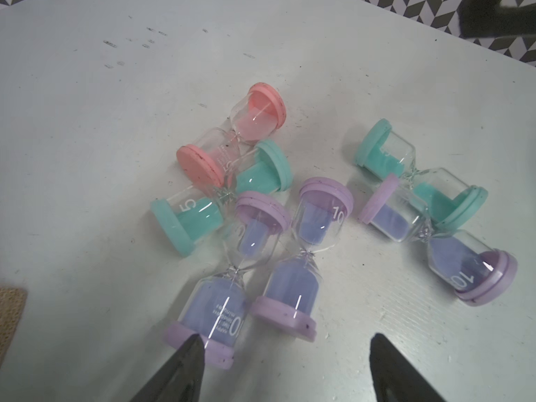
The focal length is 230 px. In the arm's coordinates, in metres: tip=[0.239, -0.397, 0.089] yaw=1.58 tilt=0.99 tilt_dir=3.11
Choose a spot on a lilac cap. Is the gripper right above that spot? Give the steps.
Lilac cap: at (272, 310)
Going straight down, the gripper lands at: (266, 341)
Error right in the image ≈ 0.001 m
Error up in the image ≈ 0.013 m
Image right, in the arm's axes = (cos(yaw), sin(yaw)) = (cos(1.58), sin(1.58)) = (-0.009, 1.000)
Image up, in the arm's axes = (-sin(yaw), cos(yaw)) = (-1.000, -0.009)
Move = error right · image right + error up · image up = 0.001 · (-0.009, 1.000) + 0.013 · (-1.000, -0.009) = (-0.013, 0.001) m
Goal = tip + move = (0.239, -0.397) + (-0.013, 0.001) = (0.226, -0.396) m
Distance to move = √((-0.013)² + 0.001²) = 0.013 m
Lined up (within 0.02 m)? 0.013 < 0.02, so yes
